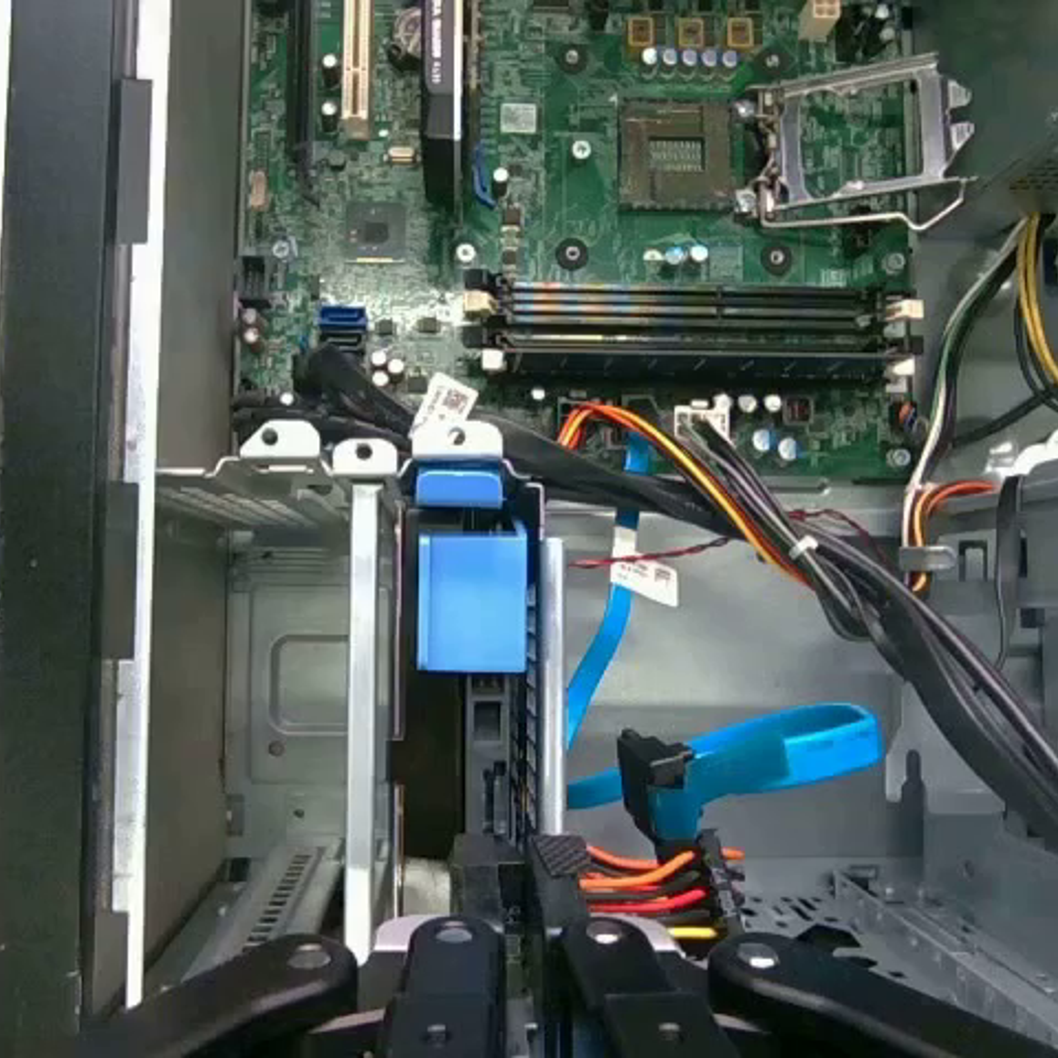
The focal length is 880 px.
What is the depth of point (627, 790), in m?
0.21
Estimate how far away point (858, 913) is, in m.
0.29
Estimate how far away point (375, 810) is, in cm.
17.1
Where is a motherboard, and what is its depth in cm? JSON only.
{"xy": [503, 192], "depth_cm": 31.4}
